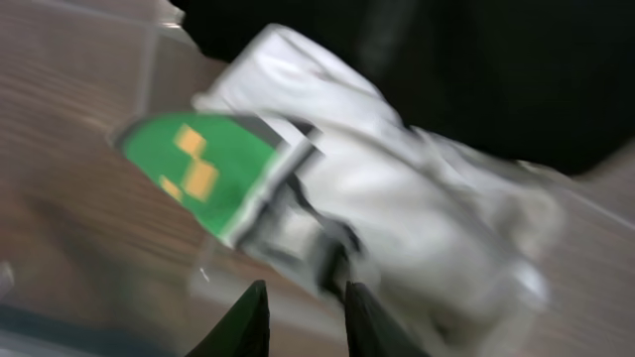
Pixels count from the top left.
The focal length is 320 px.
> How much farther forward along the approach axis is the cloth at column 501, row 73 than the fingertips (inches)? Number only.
2.2
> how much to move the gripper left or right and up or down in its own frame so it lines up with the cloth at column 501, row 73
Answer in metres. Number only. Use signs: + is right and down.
+0.071, -0.056
